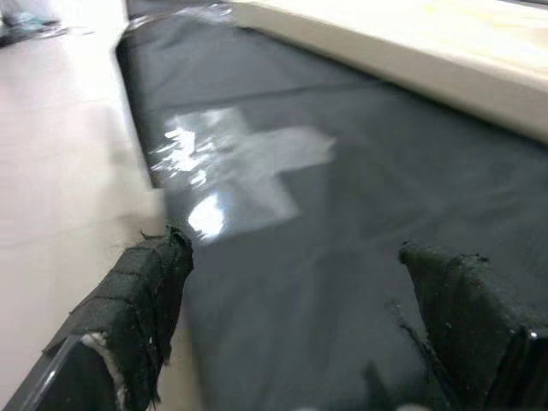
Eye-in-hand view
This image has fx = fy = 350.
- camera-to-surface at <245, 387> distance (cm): 13.2
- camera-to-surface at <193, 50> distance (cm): 36.2
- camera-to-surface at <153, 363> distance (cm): 7.5
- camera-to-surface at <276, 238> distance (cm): 18.7
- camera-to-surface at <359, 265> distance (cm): 17.0
